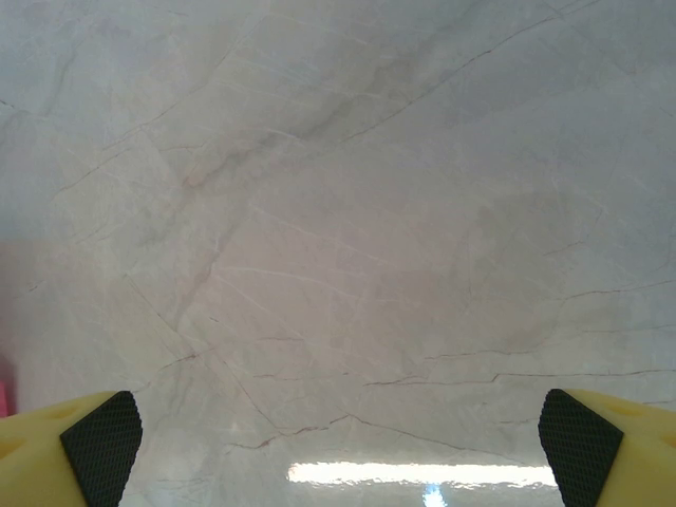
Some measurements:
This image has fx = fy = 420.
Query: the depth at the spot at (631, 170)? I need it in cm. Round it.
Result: 13
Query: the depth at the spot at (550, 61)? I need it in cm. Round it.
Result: 13
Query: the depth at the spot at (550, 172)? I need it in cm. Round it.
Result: 14
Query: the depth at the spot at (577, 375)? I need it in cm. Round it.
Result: 14
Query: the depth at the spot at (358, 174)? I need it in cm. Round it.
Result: 16
